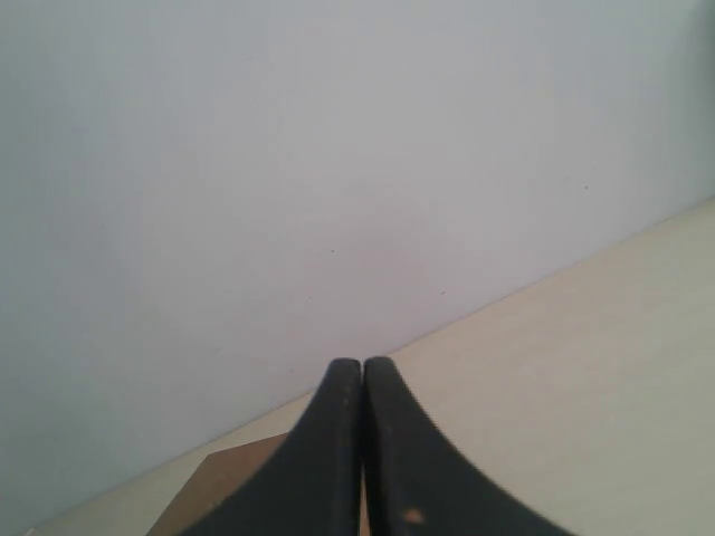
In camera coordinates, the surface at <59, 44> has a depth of 57.5 cm.
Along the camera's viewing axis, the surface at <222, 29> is 56.6 cm out.
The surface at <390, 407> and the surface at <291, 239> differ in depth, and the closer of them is the surface at <390, 407>.
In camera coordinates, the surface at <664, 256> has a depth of 58.5 cm.
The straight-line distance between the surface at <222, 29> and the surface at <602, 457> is 51.5 cm.
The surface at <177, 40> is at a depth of 57.1 cm.
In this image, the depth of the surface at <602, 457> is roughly 40.4 cm.
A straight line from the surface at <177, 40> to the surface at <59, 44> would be 12.2 cm long.
